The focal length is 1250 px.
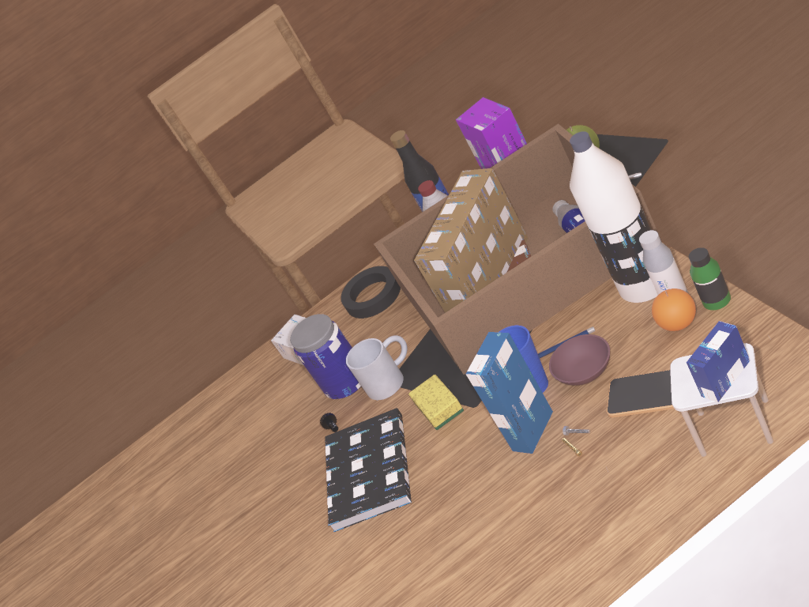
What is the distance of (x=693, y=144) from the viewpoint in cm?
351.9

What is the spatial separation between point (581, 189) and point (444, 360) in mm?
413

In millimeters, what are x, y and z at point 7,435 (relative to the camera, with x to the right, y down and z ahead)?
(-1270, 421, 4011)

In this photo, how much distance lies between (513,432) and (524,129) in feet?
7.264

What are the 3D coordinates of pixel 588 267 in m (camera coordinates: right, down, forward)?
(0.305, -0.059, 2.072)

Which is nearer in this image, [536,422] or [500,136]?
[536,422]

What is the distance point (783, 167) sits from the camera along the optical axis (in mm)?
3283

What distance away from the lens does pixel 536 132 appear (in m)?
3.909

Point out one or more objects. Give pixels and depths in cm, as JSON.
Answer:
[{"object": "sponge", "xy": [436, 401], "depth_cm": 202.7}, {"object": "box", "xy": [718, 361], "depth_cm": 163.5}]

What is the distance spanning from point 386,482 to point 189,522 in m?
0.389

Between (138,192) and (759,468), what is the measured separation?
300.1cm

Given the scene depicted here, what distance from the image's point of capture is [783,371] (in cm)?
179.5

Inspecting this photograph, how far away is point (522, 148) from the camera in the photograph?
7.438 feet

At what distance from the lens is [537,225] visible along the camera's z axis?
89.94 inches

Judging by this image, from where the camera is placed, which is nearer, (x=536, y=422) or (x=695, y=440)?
(x=695, y=440)

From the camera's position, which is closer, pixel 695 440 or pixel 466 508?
pixel 695 440

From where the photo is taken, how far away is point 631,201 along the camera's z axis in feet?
6.291

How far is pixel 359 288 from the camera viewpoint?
7.809 ft
